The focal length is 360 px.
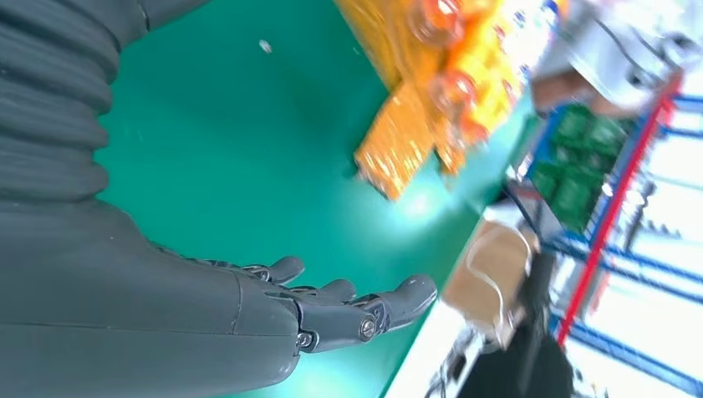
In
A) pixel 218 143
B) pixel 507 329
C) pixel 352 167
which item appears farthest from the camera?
pixel 507 329

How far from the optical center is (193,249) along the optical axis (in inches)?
12.44

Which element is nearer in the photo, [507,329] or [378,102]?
[378,102]

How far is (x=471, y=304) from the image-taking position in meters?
0.761

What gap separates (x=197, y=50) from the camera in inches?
10.78

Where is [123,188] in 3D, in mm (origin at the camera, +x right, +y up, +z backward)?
(-167, 8, -262)

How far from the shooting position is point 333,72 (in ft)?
1.243

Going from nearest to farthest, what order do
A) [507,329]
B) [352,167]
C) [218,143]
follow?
[218,143], [352,167], [507,329]

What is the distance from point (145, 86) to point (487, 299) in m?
0.721

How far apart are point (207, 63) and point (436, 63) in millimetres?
310

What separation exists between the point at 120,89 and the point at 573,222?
2841mm

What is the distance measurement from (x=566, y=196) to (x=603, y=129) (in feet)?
1.965

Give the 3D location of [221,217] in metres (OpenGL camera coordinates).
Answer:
(-0.119, -0.017, -0.329)

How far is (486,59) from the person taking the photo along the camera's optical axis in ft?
1.509

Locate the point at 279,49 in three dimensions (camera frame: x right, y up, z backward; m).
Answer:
(-0.065, 0.134, -0.324)

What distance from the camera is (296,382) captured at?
495mm

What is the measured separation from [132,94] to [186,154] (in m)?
0.057

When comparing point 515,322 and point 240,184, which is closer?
point 240,184

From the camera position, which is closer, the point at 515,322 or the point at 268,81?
the point at 268,81

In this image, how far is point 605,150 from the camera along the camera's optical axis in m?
2.592

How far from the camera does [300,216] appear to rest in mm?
400

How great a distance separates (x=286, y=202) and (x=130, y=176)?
15.1 centimetres

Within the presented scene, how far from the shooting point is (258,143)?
1.099 feet
